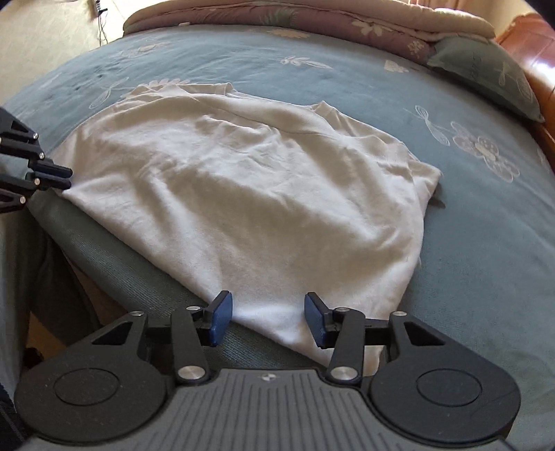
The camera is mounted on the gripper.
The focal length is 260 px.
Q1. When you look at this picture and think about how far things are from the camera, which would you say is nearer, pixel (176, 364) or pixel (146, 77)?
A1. pixel (176, 364)

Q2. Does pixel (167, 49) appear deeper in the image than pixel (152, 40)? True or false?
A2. false

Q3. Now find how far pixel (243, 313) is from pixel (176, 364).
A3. 4.0 inches

